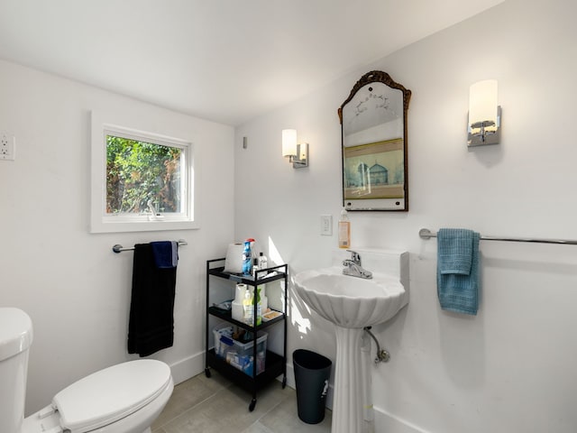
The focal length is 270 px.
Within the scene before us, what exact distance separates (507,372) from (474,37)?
1.41 m

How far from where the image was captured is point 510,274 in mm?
1112

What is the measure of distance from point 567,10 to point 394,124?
69 cm

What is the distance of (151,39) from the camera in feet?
4.14

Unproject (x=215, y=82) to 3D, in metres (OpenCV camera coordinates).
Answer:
(-0.45, -0.82, 1.67)

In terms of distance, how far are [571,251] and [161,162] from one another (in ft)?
7.62

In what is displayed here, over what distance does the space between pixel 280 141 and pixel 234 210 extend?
76cm

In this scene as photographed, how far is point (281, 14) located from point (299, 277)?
121cm

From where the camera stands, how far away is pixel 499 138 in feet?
3.67

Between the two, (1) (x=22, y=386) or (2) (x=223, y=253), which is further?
(2) (x=223, y=253)

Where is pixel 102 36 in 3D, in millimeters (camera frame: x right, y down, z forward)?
(-846, -817, 1239)

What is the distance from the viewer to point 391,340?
1438 millimetres

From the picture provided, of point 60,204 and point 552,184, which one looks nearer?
point 552,184

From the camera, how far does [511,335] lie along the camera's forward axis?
1.11 metres

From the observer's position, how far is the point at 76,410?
1.07m

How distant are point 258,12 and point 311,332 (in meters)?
1.78

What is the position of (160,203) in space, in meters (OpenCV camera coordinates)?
(-0.97, -0.10, 2.05)

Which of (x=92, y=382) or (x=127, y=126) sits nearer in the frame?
(x=92, y=382)

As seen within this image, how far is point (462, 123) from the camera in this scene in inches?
48.3

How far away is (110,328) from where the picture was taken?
1.74 m

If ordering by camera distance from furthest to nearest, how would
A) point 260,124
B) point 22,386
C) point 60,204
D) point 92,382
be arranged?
point 260,124
point 60,204
point 92,382
point 22,386

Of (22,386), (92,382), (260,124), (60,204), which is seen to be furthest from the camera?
(260,124)

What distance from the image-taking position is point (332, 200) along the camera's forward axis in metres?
1.71
